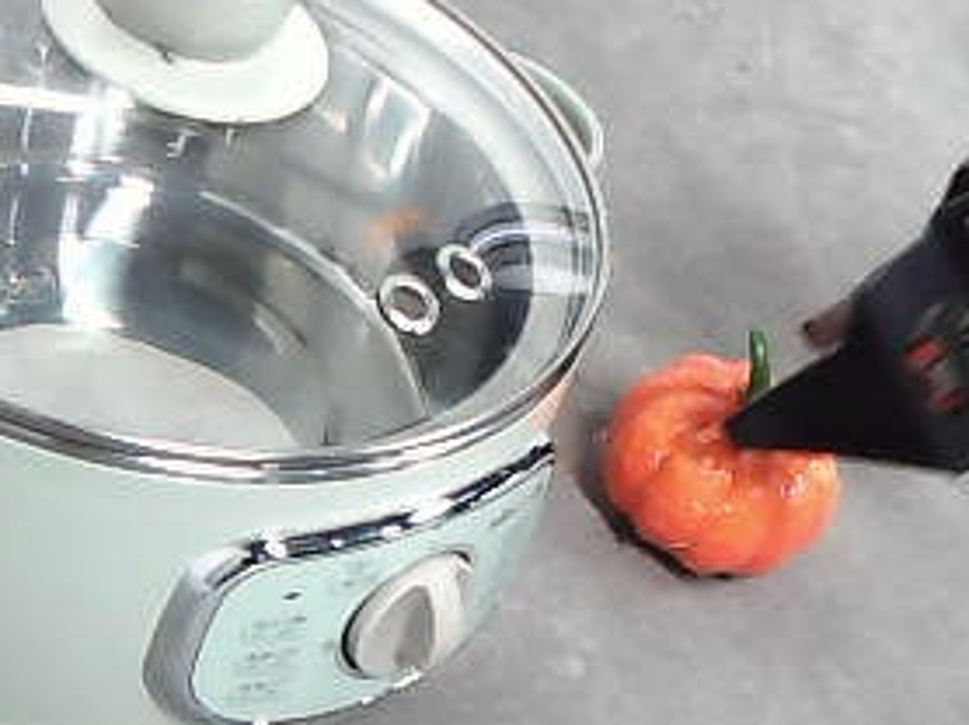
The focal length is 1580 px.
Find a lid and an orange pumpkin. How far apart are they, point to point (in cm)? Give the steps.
Lid: pixel (50, 249), depth ≈ 51.1 cm
Orange pumpkin: pixel (733, 510), depth ≈ 53.9 cm
Difference in the image plane ≈ 24.0 cm
Depth difference = 53.9 - 51.1 = 2.8 cm
Straight-line distance = √(difference in the image plane² + depth difference²) = √(24.0² + 2.8²) = 24.2 cm
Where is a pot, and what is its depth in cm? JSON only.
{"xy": [127, 270], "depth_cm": 52.1}
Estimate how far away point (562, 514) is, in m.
0.568
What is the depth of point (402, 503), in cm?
37.2
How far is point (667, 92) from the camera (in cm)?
78.6
